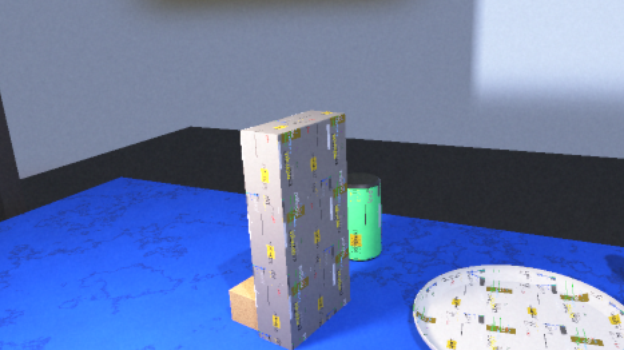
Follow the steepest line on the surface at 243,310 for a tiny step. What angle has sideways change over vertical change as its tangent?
0°.
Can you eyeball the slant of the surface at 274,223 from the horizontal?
90°.
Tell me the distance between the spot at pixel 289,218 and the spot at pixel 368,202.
229 mm.
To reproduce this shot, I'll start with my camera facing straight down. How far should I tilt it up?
72°.
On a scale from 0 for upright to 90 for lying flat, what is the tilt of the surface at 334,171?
0°.
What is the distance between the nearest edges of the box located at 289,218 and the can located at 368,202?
92 mm.
